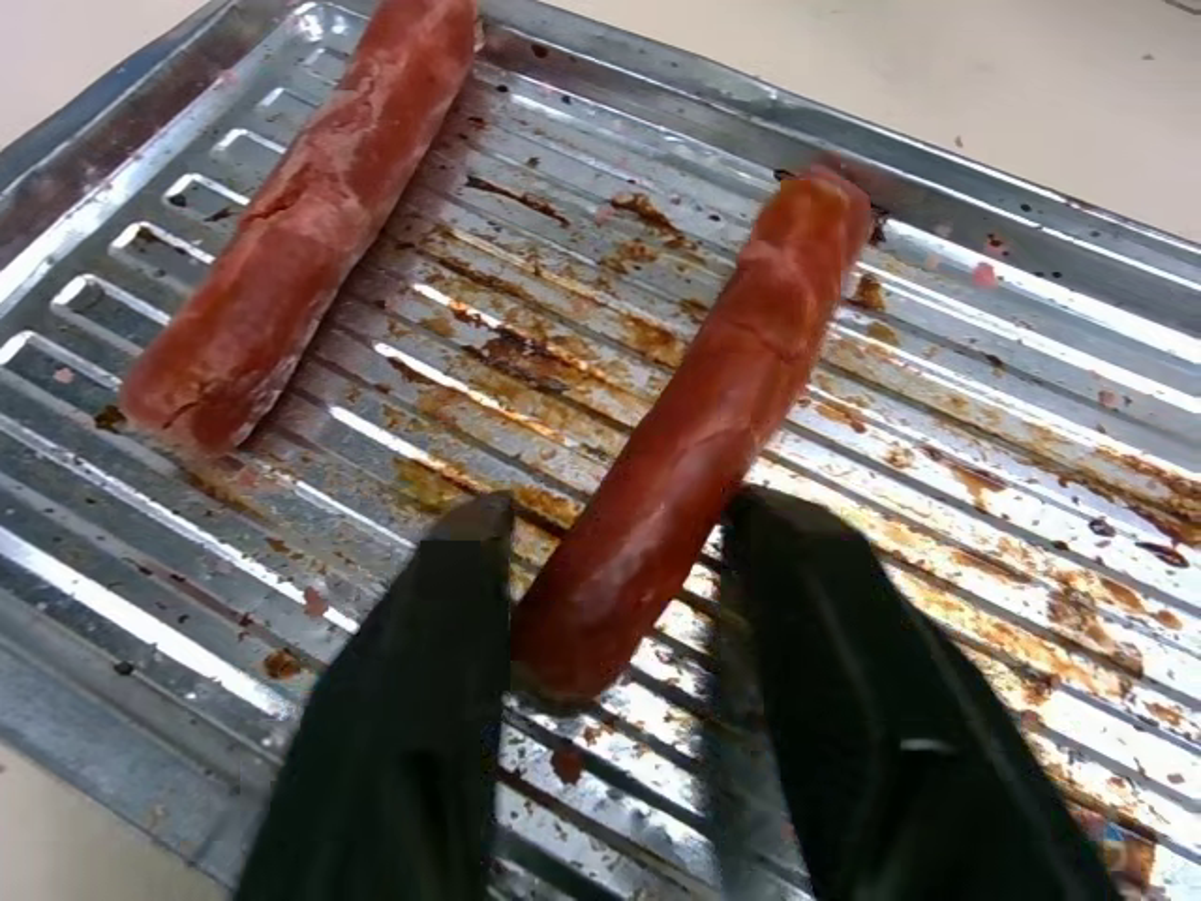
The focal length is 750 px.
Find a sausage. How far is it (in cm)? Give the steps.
Pixel: (706, 432)
Opposite edges: (656, 405), (752, 464)
Size in pixels = sqrt((752 - 656)^2 + (464 - 405)^2) = 113 px
Physical size: about 1.6 cm
Distance from the camera = focal length * physical size / size in pixels = 750 * 1.6 / 113 = 10.6 cm
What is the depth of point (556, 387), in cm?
11.6
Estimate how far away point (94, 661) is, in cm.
9.5
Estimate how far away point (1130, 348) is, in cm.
12.1
